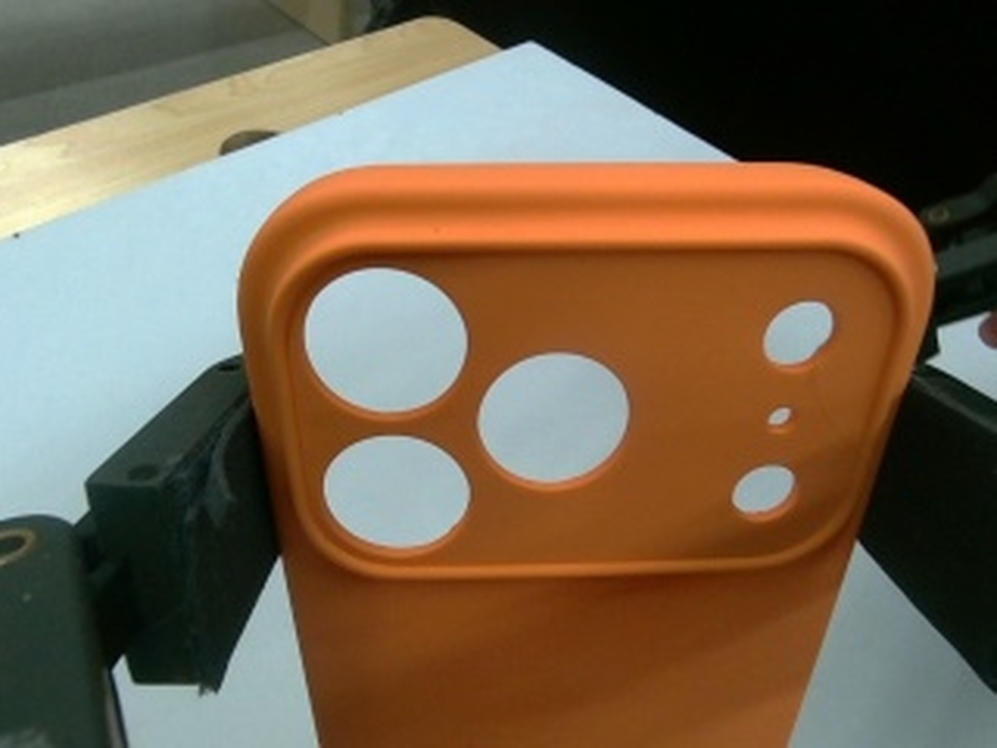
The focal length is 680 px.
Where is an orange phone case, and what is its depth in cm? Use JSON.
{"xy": [609, 615], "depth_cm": 9.2}
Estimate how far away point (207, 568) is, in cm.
7.2
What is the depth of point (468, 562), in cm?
8.8
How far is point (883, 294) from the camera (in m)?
0.075
